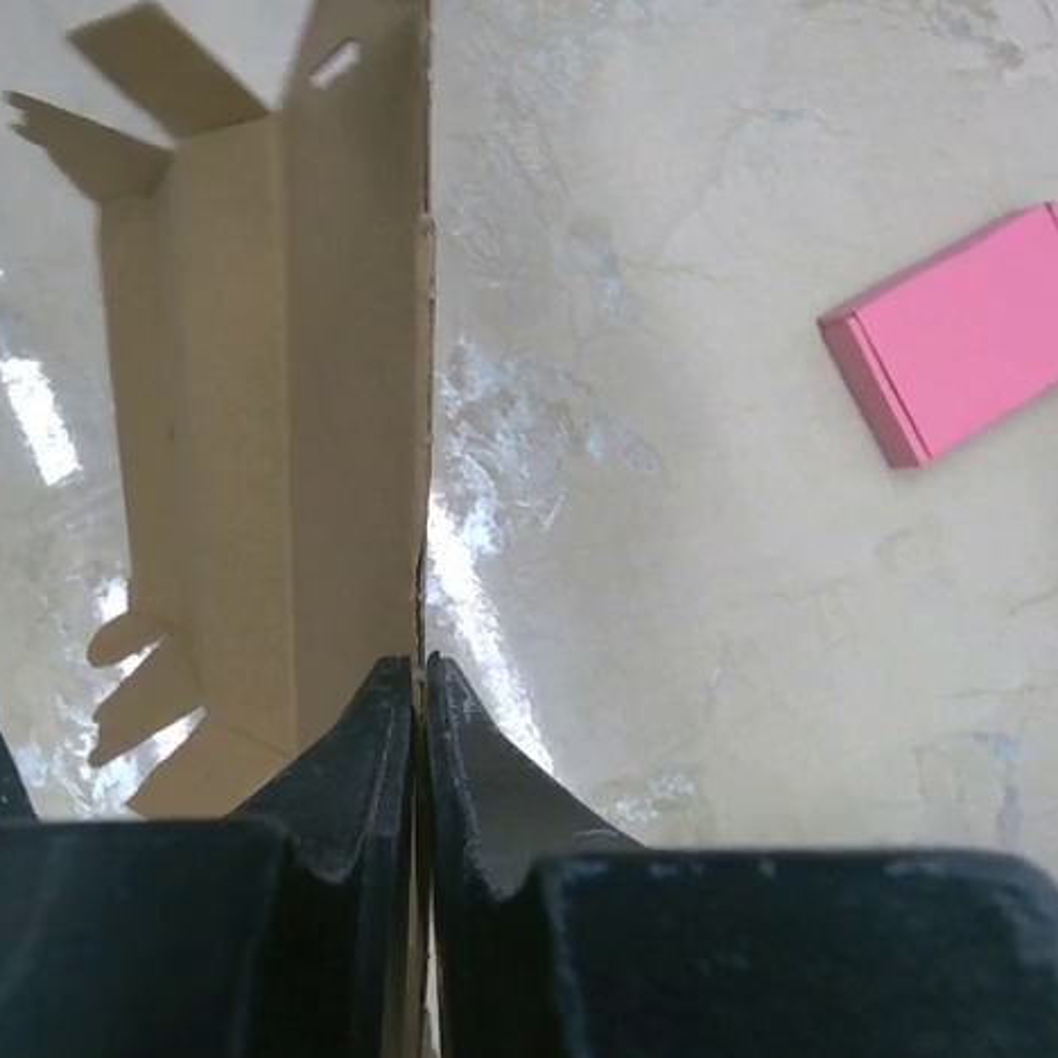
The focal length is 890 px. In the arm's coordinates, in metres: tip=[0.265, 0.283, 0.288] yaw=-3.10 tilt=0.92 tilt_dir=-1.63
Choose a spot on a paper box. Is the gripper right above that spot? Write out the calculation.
Paper box: pixel (943, 349)
Going straight down, the gripper lands at: (351, 615)
Error right in the picture ≈ 0.285 m
Error up in the picture ≈ 0.127 m
Picture right, in the arm's axes = (cos(yaw), sin(yaw)) = (cos(-3.10), sin(-3.10)) = (-0.999, -0.042)
Picture up, in the arm's axes = (-sin(yaw), cos(yaw)) = (0.042, -0.999)
Move = error right × picture right + error up × picture up = 0.285 × (-0.999, -0.042) + 0.127 × (0.042, -0.999) = (-0.279, -0.139) m
New position = tip + move = (0.265, 0.283) + (-0.279, -0.139) = (-0.014, 0.144) m
Length of the move = √((-0.279)² + (-0.139)²) = 0.312 m
Lined up (within 0.02 m)? 0.312 ≥ 0.02, so no
